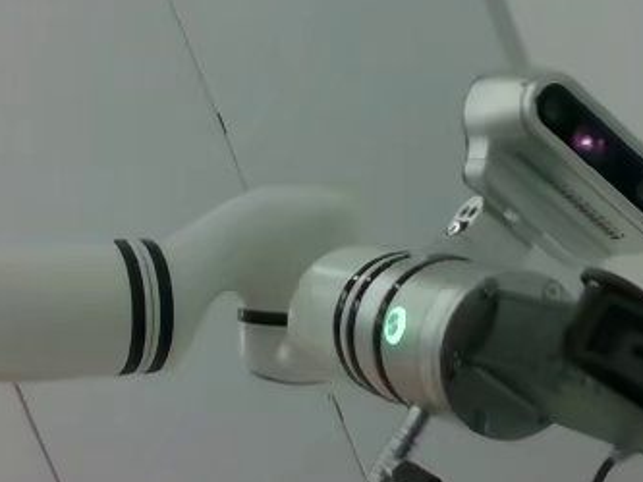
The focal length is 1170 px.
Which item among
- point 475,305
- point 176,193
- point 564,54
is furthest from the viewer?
point 176,193

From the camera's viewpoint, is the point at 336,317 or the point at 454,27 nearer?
the point at 336,317

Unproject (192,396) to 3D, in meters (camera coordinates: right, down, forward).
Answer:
(-0.166, 0.199, 1.503)

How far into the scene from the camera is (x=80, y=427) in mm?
1497

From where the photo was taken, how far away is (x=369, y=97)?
144.8cm

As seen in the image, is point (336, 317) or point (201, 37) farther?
point (201, 37)

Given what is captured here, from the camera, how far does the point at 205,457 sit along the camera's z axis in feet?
4.958

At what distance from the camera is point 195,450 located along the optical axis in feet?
4.954

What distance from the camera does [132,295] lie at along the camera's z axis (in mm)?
459

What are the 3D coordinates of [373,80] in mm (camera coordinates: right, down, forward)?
(64, -199, 1443)

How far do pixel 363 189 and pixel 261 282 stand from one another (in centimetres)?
99.8

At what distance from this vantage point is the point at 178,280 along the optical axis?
0.469 meters

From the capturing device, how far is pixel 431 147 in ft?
4.768

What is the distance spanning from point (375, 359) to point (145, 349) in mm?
93

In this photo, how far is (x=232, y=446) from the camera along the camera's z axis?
4.960ft

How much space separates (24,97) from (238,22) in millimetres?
276

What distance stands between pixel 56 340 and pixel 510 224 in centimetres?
18.0

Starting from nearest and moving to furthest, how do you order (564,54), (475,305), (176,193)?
(475,305) < (564,54) < (176,193)

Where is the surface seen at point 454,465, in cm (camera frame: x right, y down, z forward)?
(17.5, 29.7, 152.7)

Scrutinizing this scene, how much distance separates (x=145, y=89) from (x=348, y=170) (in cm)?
26.8

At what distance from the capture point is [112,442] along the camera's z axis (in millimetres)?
1502

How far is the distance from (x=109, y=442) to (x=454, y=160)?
566 mm

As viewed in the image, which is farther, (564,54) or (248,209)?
(564,54)
